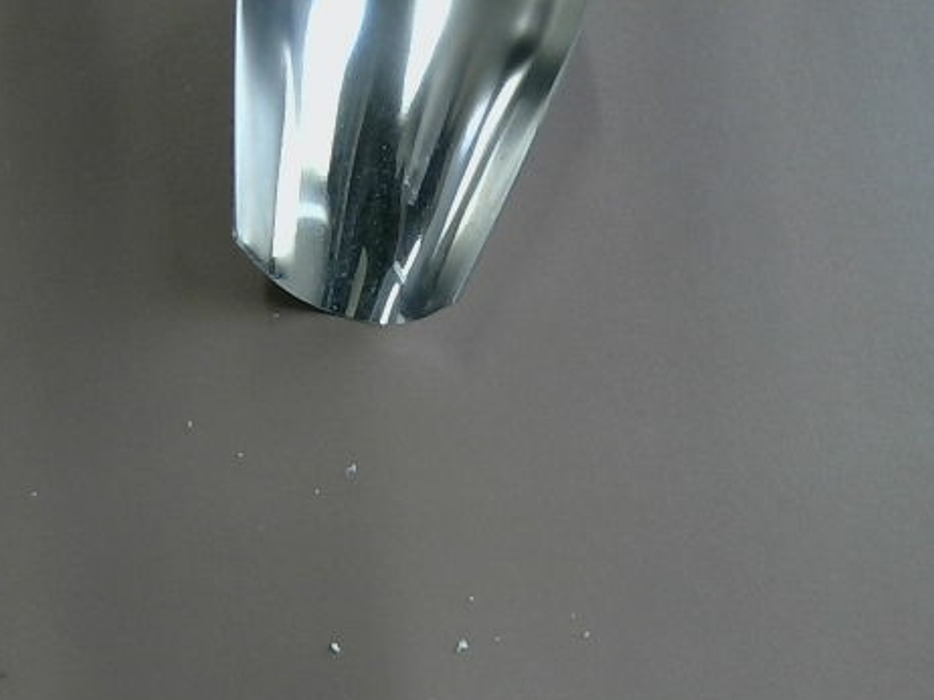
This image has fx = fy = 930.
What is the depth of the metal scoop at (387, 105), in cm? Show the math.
Real size: about 8.9 cm
Opposite edges: (233, 105), (548, 105)
Size in pixels = 548 - 233 = 315 px
Depth = focal length * real size / size in pixels = 930 * 8.9 / 315 = 26.3 cm
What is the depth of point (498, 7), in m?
0.269
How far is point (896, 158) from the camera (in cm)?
28.6
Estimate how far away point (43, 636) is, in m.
0.297
